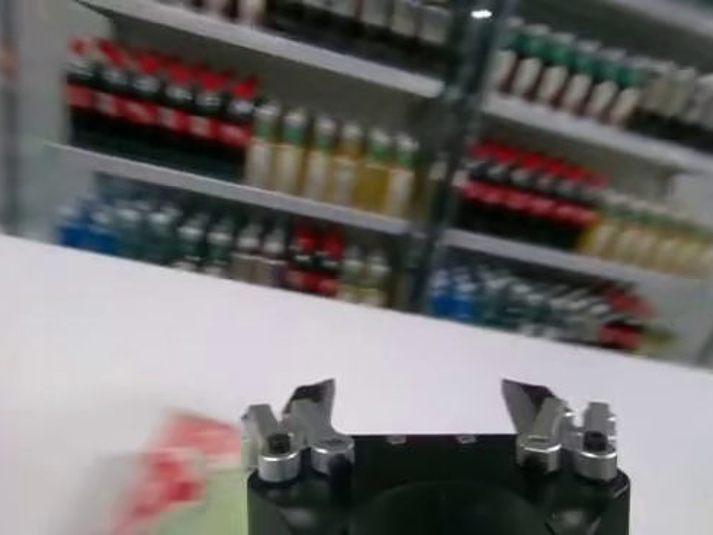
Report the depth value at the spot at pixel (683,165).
I'd say 4.3 feet.
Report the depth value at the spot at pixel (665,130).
I'd say 4.3 feet.
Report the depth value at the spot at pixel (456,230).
I'd say 4.2 feet.
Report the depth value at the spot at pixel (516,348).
I'd say 1.9 feet.
